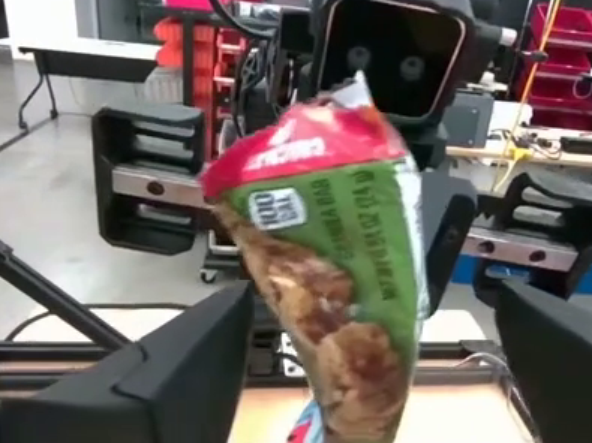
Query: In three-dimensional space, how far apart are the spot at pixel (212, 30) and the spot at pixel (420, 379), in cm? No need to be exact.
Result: 208 cm
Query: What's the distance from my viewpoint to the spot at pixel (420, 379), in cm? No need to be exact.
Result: 70 cm
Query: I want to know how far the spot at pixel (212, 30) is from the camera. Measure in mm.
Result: 2341 mm
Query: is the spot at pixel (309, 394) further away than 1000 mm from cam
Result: No
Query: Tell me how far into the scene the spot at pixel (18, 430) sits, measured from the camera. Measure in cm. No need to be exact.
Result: 4 cm
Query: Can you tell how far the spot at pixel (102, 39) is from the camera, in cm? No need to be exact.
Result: 483 cm
